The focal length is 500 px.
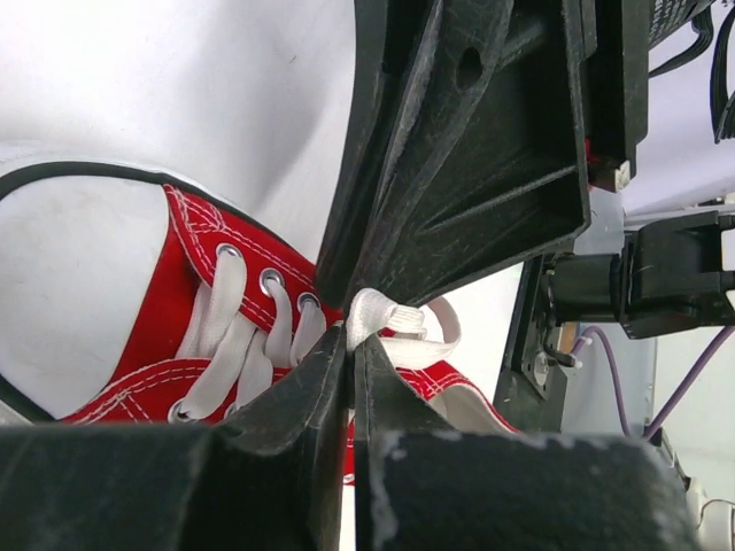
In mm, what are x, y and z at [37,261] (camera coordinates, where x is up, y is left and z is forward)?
(3, 73, 110)

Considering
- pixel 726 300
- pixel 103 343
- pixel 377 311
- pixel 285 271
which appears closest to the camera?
pixel 103 343

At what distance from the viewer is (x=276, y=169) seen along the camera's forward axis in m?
0.226

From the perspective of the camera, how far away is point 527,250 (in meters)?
0.153

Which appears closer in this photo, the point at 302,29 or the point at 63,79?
the point at 63,79

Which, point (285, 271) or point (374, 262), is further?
point (285, 271)

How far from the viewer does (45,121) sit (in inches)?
6.05

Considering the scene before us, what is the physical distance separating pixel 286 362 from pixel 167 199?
0.202ft

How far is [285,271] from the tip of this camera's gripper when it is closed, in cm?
3.6

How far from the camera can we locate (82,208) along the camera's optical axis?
4.70 inches

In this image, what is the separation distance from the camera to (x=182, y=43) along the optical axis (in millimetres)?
192

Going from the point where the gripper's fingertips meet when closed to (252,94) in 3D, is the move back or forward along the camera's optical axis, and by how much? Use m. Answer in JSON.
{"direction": "forward", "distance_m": 0.068}

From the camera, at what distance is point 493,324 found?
0.387 m

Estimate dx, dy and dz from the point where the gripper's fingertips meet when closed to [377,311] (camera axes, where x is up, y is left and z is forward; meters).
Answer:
(0.008, -0.006, -0.006)

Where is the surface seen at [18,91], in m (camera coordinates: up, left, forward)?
(0.055, 0.104, 0.149)

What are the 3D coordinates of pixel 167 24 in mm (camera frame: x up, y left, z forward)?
(94, 75, 187)

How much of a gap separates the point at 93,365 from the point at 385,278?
0.256 feet

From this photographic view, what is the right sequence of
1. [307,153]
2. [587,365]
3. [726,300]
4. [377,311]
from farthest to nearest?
1. [587,365]
2. [726,300]
3. [307,153]
4. [377,311]

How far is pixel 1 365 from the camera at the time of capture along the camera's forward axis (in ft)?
0.347

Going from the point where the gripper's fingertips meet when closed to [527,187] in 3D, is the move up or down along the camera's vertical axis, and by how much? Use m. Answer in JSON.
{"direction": "up", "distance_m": 0.043}

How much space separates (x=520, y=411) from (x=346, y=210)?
1.048 feet

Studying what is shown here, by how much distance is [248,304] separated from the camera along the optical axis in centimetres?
15.3

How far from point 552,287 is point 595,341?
0.208m

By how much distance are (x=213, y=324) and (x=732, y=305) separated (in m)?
0.363

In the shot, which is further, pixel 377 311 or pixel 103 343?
pixel 377 311

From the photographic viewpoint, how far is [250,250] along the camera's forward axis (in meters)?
0.160
